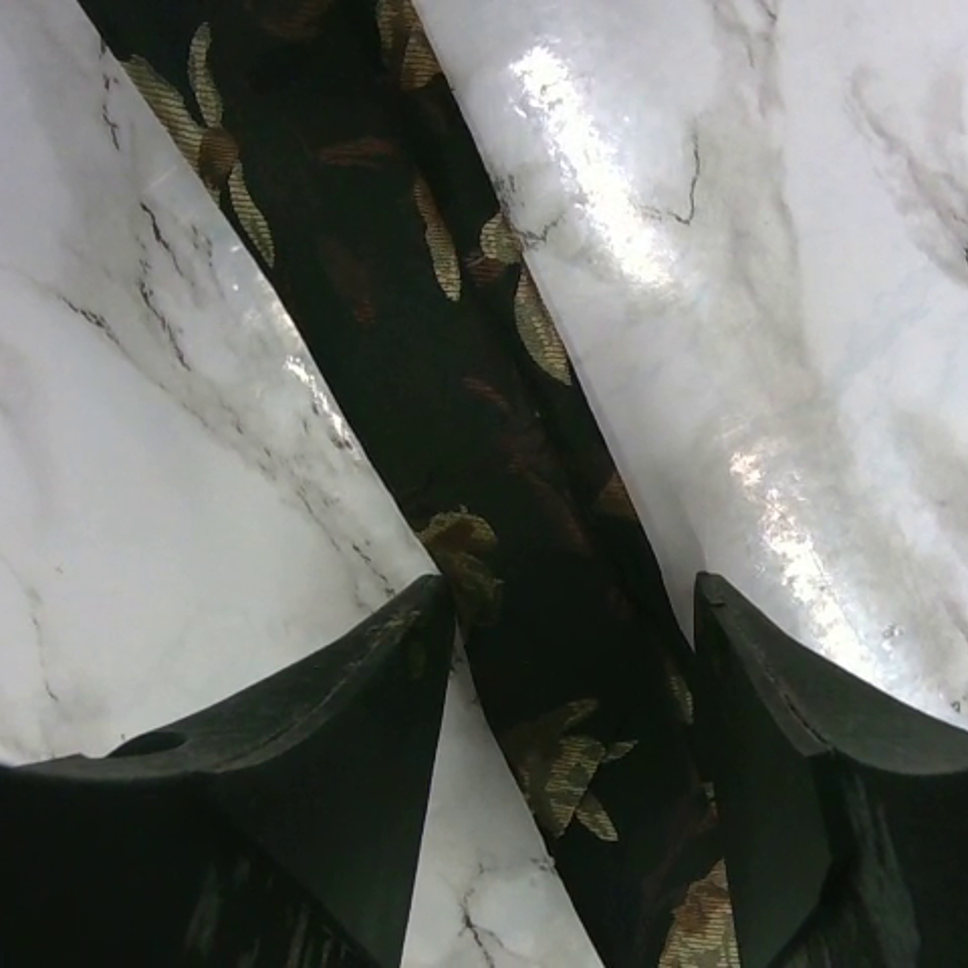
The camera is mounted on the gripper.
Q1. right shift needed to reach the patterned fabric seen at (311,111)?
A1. no

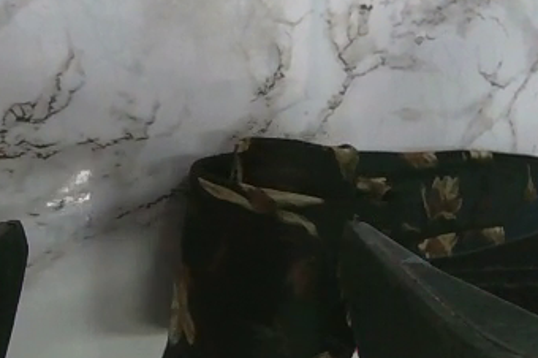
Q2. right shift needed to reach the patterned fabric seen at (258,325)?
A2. yes

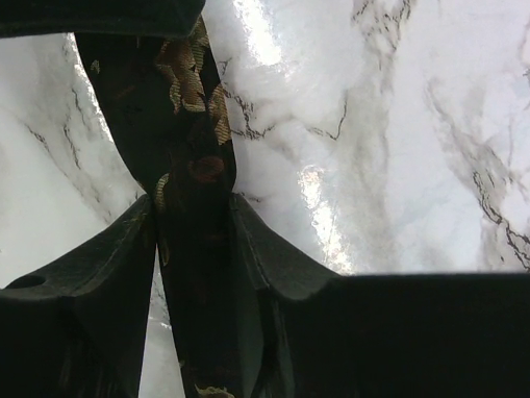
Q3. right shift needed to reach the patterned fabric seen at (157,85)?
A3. no

